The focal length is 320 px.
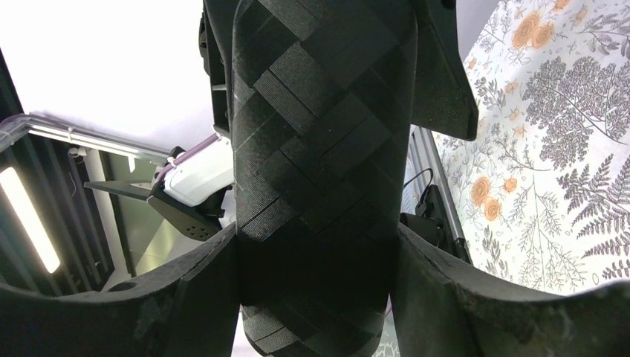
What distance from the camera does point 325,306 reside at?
11.9cm

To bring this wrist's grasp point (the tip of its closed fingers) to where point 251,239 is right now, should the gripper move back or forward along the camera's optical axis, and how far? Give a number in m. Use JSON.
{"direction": "back", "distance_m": 0.033}

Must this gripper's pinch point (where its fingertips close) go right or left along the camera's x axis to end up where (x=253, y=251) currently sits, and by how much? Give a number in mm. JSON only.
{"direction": "left", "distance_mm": 23}

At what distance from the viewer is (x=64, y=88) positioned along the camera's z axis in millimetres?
731

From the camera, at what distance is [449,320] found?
0.232ft

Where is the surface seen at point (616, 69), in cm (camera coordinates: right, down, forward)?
(26.8, -10.1, 28.6)

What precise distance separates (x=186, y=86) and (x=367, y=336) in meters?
0.722

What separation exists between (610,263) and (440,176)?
0.312 metres

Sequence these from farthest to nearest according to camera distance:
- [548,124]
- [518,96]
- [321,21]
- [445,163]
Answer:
[445,163], [518,96], [548,124], [321,21]

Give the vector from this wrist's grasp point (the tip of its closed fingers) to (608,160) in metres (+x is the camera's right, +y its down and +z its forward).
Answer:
(0.249, -0.037, 0.122)

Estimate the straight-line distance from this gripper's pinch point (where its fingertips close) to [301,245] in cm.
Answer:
3.6

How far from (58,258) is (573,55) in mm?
3319

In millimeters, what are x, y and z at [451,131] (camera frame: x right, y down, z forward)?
(59, -22, 142)

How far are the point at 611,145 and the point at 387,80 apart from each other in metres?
0.287

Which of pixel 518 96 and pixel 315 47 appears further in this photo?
pixel 518 96

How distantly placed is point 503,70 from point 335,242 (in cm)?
46.2

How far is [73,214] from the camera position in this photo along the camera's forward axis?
2.681 metres

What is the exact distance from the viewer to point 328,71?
0.099 metres

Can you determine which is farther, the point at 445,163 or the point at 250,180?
the point at 445,163

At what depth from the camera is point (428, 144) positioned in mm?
633

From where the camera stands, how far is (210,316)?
0.300 ft

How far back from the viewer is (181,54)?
662 millimetres

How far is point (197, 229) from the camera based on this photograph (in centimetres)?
46.8

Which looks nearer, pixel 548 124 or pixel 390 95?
pixel 390 95

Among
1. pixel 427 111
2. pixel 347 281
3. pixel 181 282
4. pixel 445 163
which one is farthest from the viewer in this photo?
pixel 445 163

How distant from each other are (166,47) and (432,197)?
59.4cm

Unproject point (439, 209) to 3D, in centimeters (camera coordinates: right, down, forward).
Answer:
(19.4, 4.3, 51.3)
